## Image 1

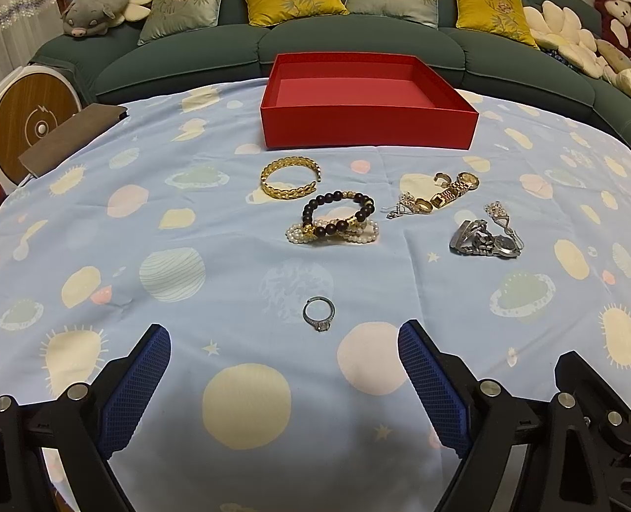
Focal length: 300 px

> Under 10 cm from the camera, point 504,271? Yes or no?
No.
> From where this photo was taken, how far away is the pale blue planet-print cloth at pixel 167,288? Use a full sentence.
The camera sees the pale blue planet-print cloth at pixel 167,288 at a depth of 19.9 cm.
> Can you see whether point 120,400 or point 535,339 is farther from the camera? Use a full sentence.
Comparing how far point 120,400 and point 535,339 are from the camera, the farther is point 535,339.
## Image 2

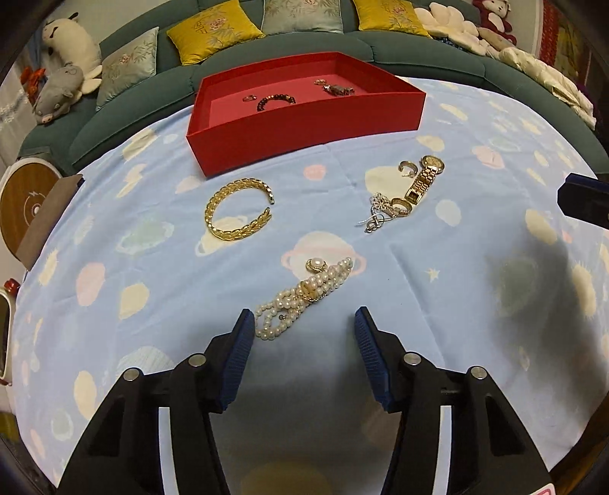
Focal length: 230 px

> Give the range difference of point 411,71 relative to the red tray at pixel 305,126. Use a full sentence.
The depth gap between the red tray at pixel 305,126 and the farther point 411,71 is 49.5 cm.
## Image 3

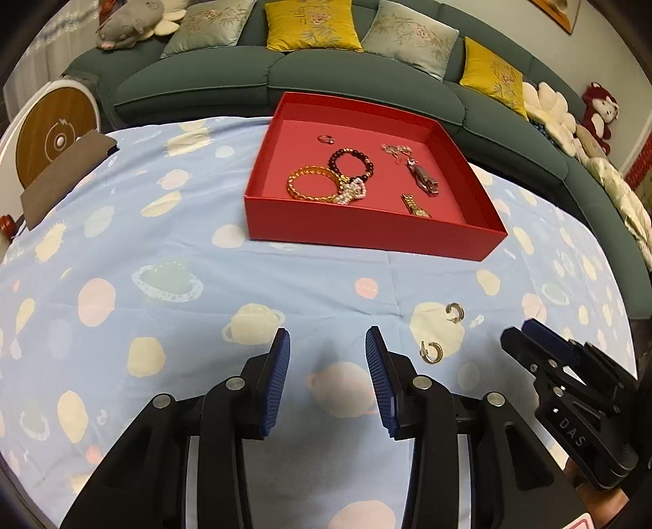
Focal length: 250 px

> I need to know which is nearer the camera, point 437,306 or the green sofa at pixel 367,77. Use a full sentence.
The nearer to the camera, of point 437,306 and the green sofa at pixel 367,77, is point 437,306.
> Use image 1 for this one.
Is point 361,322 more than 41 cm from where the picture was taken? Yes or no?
No.
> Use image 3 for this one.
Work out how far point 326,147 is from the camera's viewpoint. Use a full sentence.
The camera is separated from point 326,147 by 29.9 cm.
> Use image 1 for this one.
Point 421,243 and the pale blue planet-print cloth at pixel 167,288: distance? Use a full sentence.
The distance separating point 421,243 and the pale blue planet-print cloth at pixel 167,288 is roughly 19.3 cm.
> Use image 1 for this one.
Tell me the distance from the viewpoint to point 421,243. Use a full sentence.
The depth at point 421,243 is 22.8 cm.
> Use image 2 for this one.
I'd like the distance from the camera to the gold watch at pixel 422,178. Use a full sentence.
From where the picture was taken, the gold watch at pixel 422,178 is about 17.7 cm away.
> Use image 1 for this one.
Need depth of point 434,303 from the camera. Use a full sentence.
The depth at point 434,303 is 19.5 cm.
